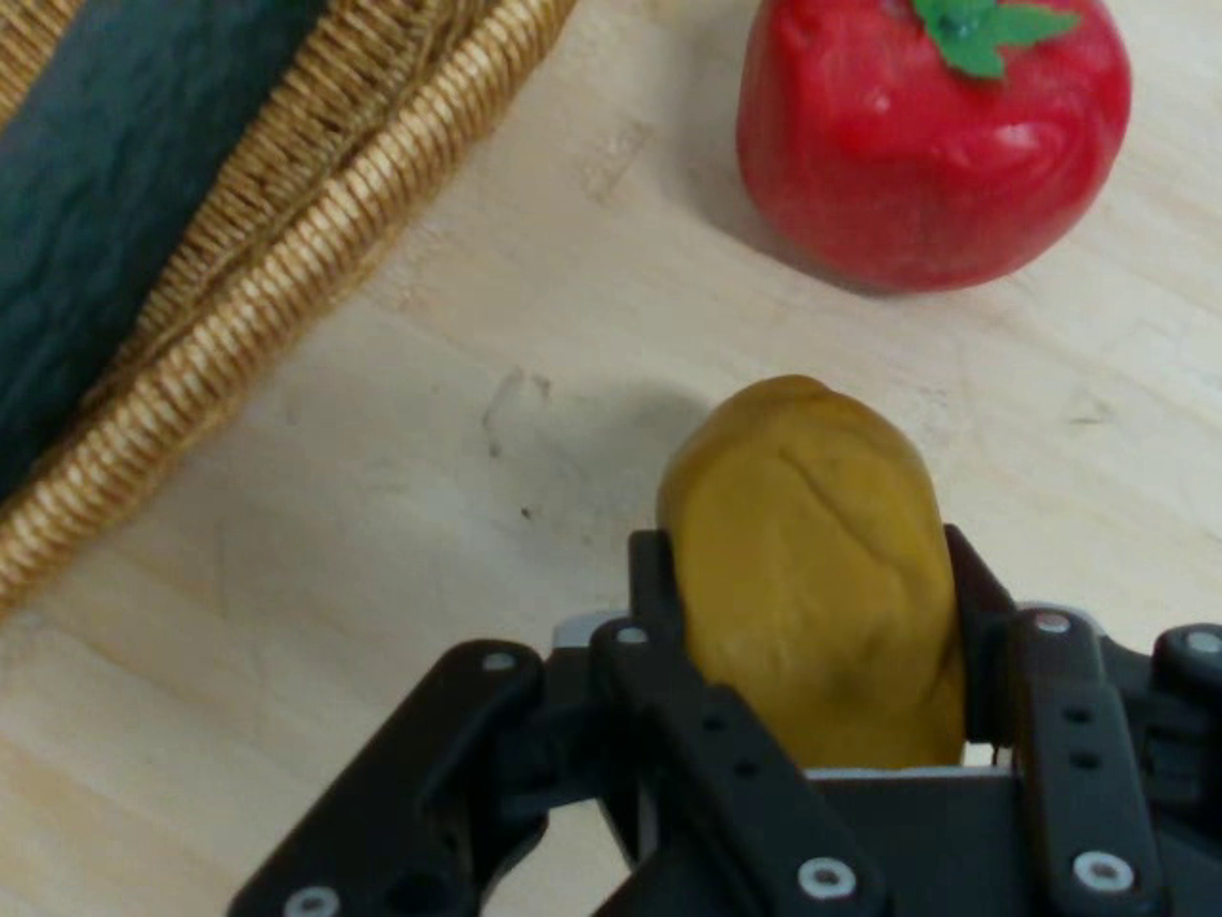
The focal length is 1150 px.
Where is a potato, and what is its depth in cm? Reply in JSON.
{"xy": [818, 574], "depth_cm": 16.8}
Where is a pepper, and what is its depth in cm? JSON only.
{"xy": [934, 134], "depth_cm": 21.6}
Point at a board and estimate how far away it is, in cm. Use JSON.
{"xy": [382, 631], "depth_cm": 25.2}
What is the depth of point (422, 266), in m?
0.270
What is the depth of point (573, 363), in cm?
26.6
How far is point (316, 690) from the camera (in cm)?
24.8
